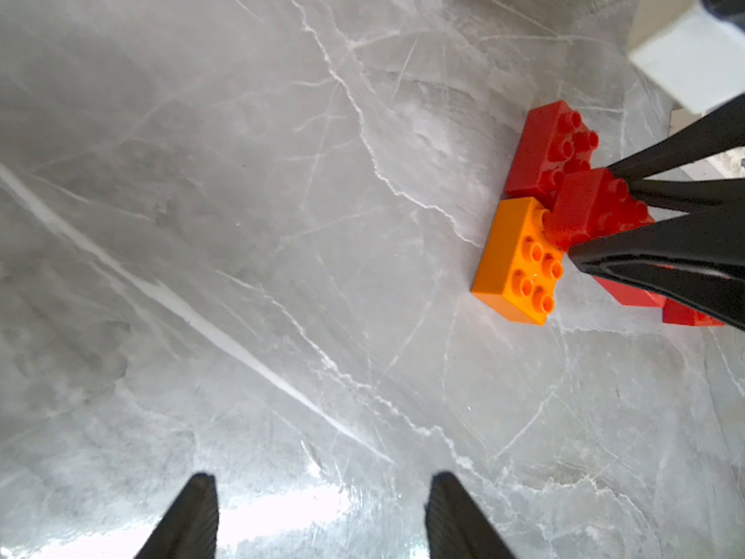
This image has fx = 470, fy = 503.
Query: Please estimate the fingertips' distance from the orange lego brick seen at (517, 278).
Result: ~15 centimetres.
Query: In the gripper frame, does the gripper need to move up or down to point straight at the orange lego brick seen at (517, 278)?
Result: Down.
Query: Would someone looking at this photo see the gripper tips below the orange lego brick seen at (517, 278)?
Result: Yes.
